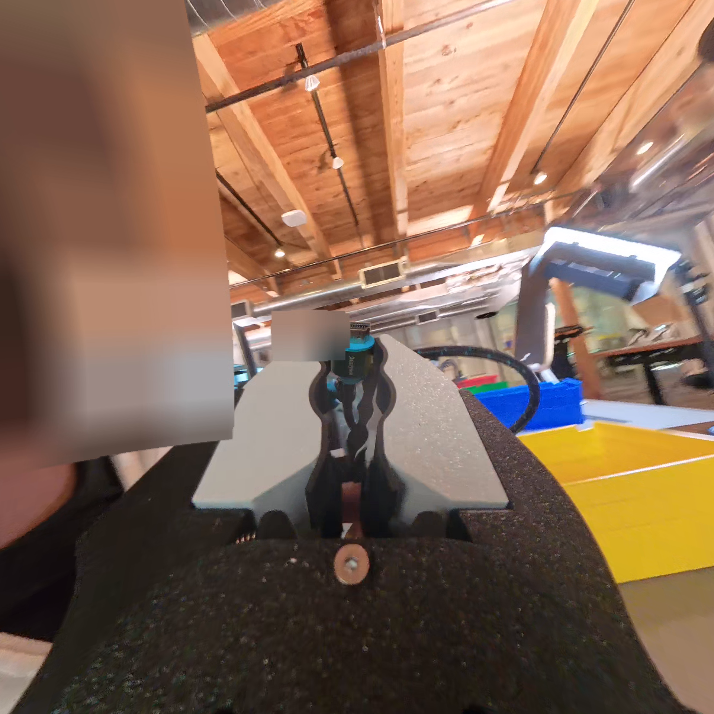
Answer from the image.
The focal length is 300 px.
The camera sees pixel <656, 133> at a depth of 3.50 metres.
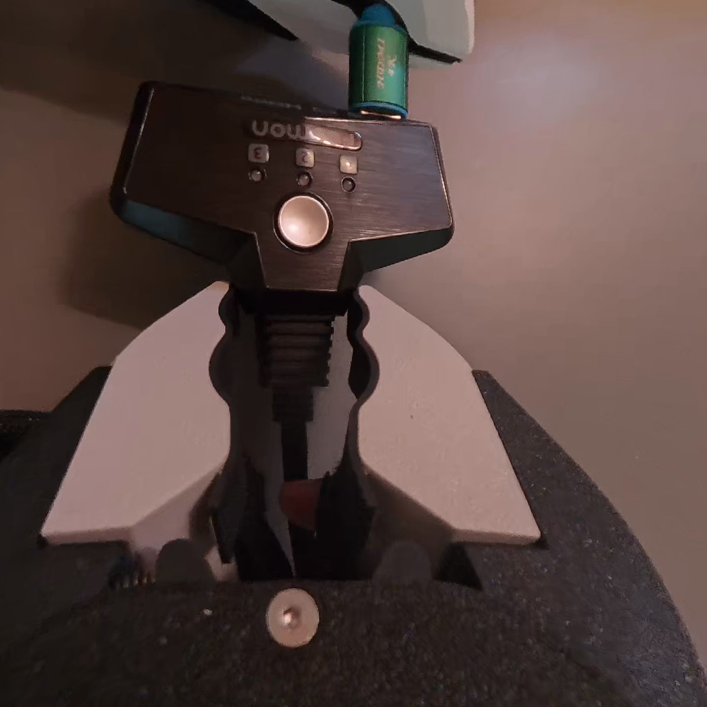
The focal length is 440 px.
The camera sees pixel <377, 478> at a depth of 0.07 metres.
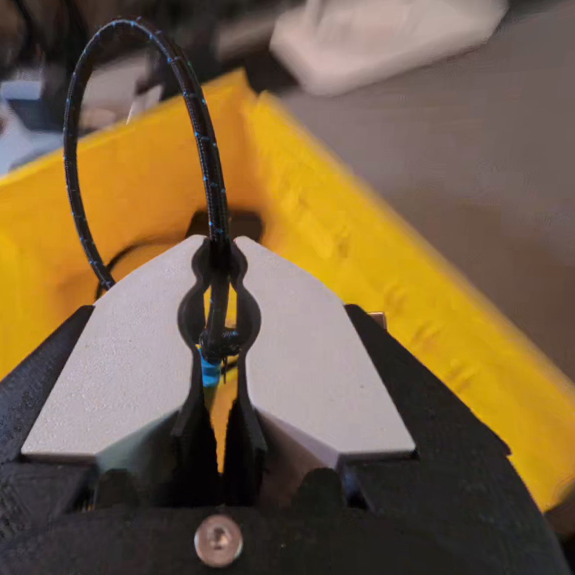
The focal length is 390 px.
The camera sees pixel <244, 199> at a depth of 0.34 metres.
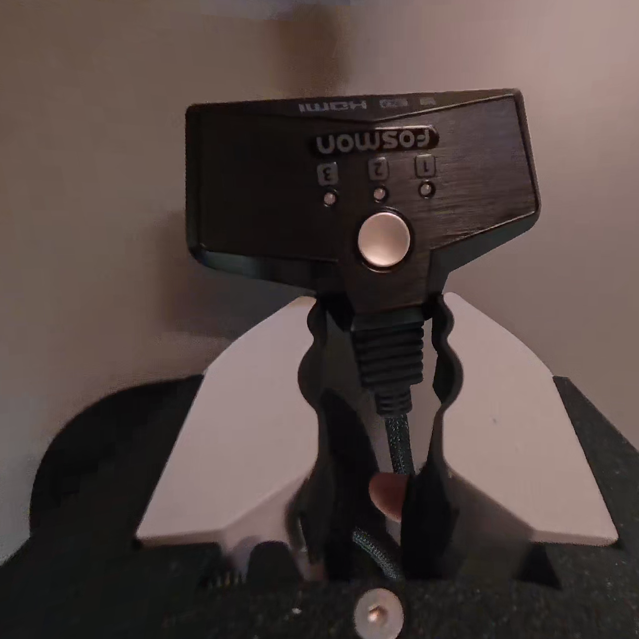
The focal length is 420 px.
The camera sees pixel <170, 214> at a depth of 0.16 metres.
